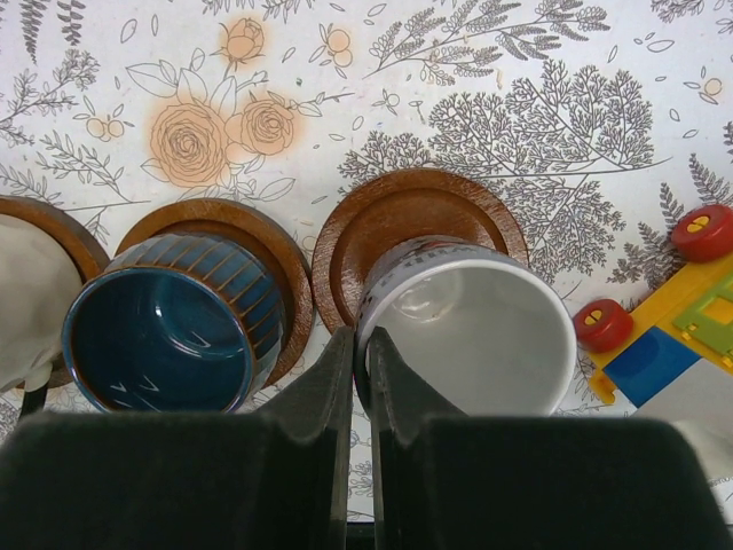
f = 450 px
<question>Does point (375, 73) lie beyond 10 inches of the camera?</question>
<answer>No.</answer>
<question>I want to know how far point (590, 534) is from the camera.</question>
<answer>1.1 inches, roughly.</answer>
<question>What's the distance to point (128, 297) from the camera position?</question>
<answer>Looks like 8.1 inches.</answer>
